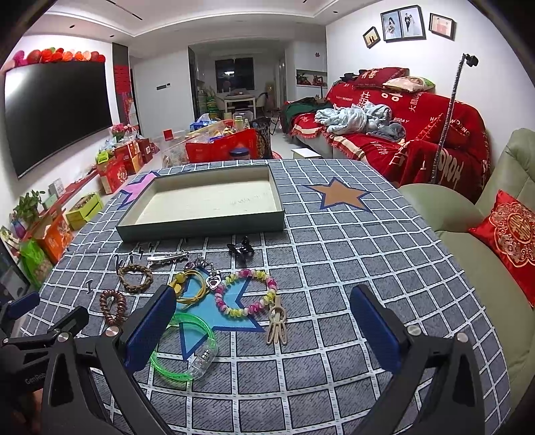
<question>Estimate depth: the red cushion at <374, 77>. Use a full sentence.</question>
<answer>The distance between the lens and the red cushion at <374, 77> is 142.8 cm.</answer>
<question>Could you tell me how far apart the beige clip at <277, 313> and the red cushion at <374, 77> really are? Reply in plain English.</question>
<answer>Straight-line distance, the beige clip at <277, 313> to the red cushion at <374, 77>: 231.9 cm.</answer>
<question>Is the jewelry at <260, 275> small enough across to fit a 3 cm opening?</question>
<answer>no</answer>
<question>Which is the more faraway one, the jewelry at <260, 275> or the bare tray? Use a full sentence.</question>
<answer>From the camera's viewpoint, the farther of the jewelry at <260, 275> and the bare tray is the bare tray.</answer>
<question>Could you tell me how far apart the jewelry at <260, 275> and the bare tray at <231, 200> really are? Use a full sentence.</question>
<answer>The 3D distance between the jewelry at <260, 275> and the bare tray at <231, 200> comes to 19.9 cm.</answer>
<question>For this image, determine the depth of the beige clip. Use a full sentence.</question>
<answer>The range from the camera to the beige clip is 20.5 cm.</answer>
